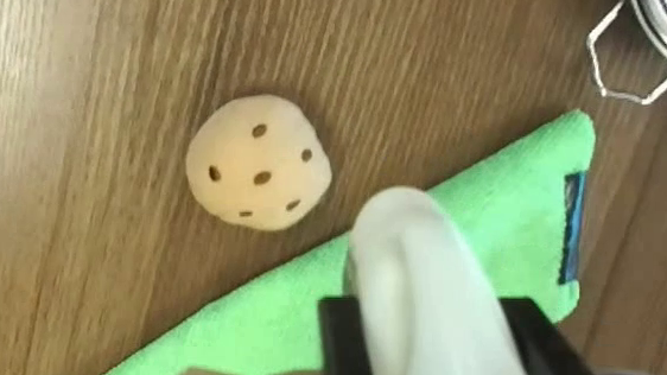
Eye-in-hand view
Ignore everything else; how wide is the tan holed ball @ (258, 161)?
Answer: It measures about 5.0cm.
dist the tan holed ball @ (258, 161) to the green cloth @ (247, 339)?
Answer: approx 8.3cm
Quick one: depth of the green cloth @ (247, 339)?
Answer: Around 36.0cm.
What distance is the tan holed ball @ (258, 161) from the camera at?
Answer: The depth is 31.3cm.
